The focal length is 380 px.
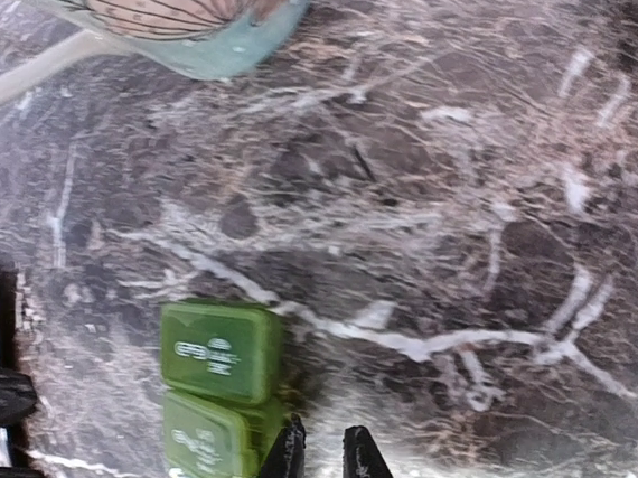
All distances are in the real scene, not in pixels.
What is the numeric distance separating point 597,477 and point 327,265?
119 millimetres

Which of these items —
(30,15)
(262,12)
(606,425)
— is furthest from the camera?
(30,15)

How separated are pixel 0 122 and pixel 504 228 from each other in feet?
1.15

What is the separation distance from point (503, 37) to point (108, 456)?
25.7 centimetres

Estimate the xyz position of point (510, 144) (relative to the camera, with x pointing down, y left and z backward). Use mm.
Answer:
(-29, -59, -106)

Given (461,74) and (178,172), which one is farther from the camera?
(178,172)

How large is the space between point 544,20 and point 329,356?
13.8 cm

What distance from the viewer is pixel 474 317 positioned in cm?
10.7

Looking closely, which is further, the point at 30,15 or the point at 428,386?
the point at 30,15

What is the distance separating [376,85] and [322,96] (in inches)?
0.76

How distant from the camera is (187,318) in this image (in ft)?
0.37

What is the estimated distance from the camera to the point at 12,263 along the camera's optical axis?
20.0 cm

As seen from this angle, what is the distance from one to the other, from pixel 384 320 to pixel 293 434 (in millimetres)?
48

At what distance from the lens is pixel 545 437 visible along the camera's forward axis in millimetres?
95

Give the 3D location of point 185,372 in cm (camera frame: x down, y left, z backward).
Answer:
(4.1, 4.2, -11.0)

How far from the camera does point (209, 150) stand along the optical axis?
14.4 centimetres

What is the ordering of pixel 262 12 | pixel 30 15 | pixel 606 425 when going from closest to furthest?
pixel 606 425, pixel 262 12, pixel 30 15

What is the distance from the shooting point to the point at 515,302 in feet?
0.34

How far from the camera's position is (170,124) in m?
0.15

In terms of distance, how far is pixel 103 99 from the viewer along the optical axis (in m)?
0.17

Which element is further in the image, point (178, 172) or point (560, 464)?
point (178, 172)

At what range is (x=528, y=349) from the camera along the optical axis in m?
0.10

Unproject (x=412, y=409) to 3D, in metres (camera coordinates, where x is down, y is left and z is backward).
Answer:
(0.054, -0.030, -0.111)
